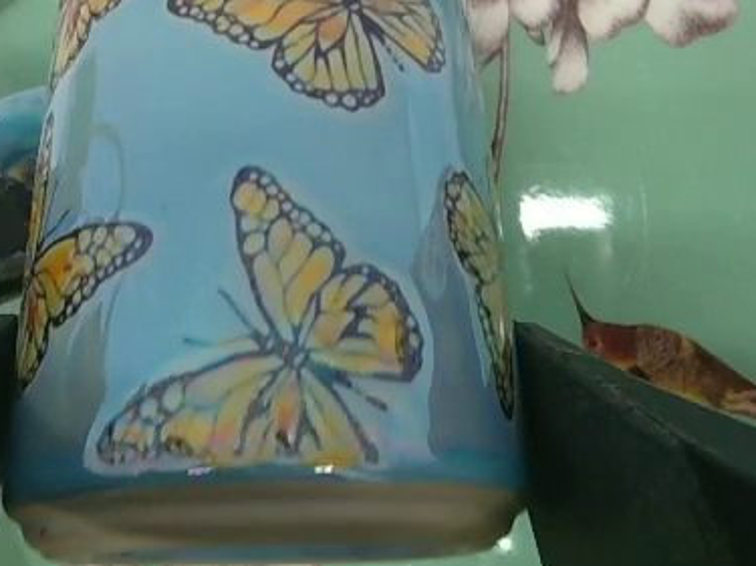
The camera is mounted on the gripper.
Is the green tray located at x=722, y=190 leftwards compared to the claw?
no
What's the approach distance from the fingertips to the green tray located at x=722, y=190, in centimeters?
about 6 centimeters
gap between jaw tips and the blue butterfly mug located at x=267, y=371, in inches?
about 2 inches
